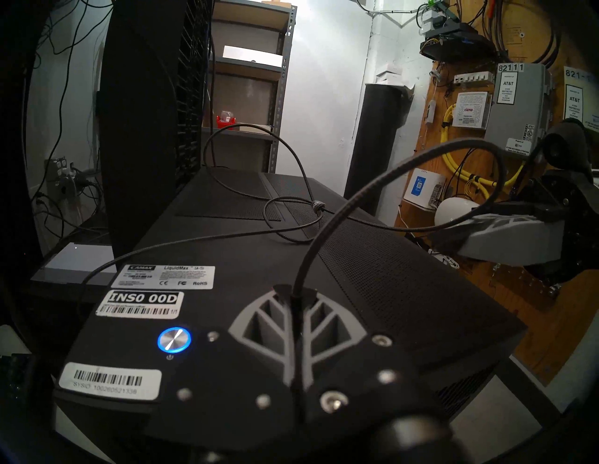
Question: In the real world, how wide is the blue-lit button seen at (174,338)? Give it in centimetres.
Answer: ~1.8 centimetres

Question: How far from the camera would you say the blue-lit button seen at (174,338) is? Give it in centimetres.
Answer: ~11.4 centimetres

